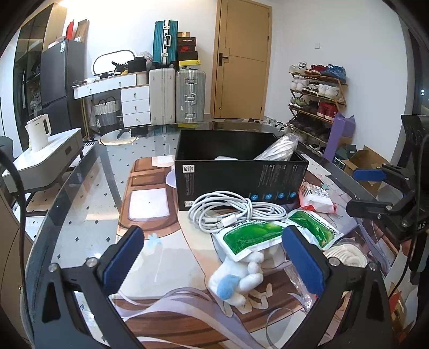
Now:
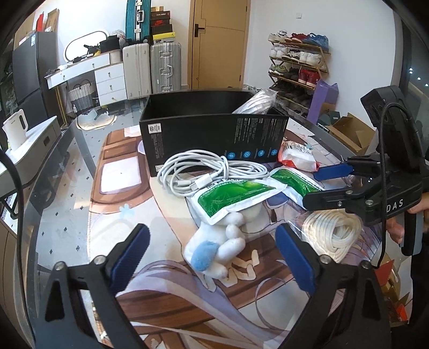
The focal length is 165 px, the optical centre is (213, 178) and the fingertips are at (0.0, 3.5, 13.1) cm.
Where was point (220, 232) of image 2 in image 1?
[242, 267]
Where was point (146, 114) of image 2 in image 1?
[179, 153]
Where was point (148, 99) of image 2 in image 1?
[179, 133]
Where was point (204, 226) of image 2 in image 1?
[228, 261]
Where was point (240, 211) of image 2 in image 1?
[261, 251]
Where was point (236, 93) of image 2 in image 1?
[260, 134]
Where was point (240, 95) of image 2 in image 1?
[264, 137]
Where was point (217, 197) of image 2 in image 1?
[241, 236]
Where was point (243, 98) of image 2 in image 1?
[267, 139]
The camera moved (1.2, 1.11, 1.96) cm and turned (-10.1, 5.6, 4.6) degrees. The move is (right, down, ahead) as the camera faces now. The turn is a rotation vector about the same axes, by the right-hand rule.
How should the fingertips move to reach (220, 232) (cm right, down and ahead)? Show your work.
Same point in image 1: (242, 267)
Lens distortion: too large to triangulate
Depth ≈ 11.7 cm
Right of the camera ≈ 0.5 cm
Down from the camera ≈ 4.0 cm
Offset = (right, down, depth) - fingertips = (0.5, 4.0, 11.7) - (0.0, 3.5, 13.1) = (0.5, 0.5, -1.4) cm
If I closed now, would that point be between the fingertips? yes
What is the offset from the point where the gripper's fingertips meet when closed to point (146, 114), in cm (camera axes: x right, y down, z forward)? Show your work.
Same point in image 1: (179, 153)
Lens distortion: too large to triangulate
Depth ≈ 17.7 cm
Right of the camera ≈ -8.1 cm
Down from the camera ≈ -7.7 cm
Offset = (right, down, depth) - fingertips = (-8.1, -7.7, 17.7) - (0.0, 3.5, 13.1) = (-8.1, -11.2, 4.6) cm
If I closed now, would that point be between the fingertips? no
